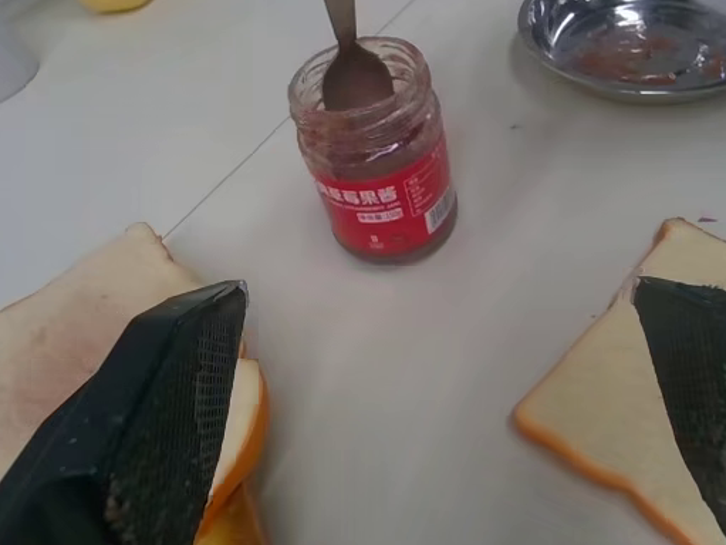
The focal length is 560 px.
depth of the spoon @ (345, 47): 19 centimeters.
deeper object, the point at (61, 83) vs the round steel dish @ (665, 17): The point at (61, 83).
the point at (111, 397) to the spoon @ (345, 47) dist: 16 centimeters.
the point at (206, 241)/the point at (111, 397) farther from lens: The point at (206, 241).
